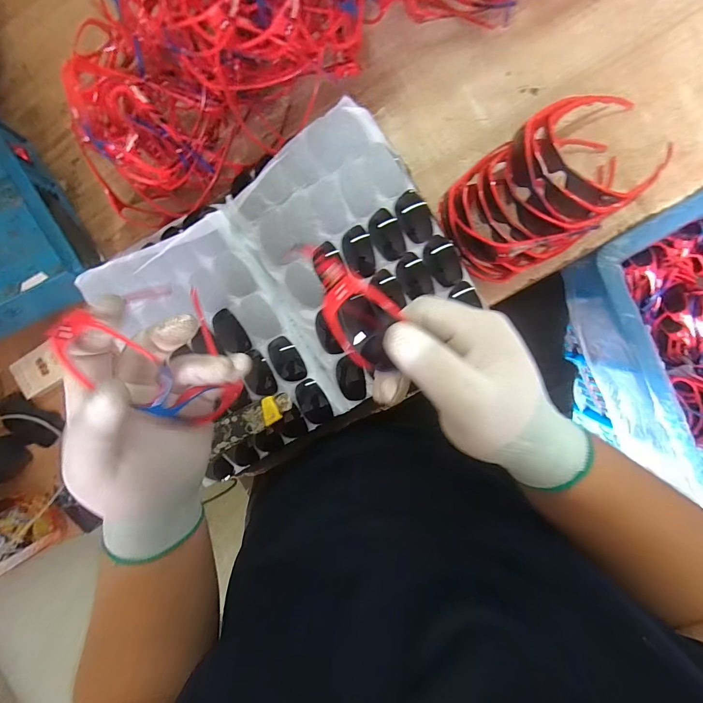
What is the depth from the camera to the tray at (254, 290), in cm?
42.1
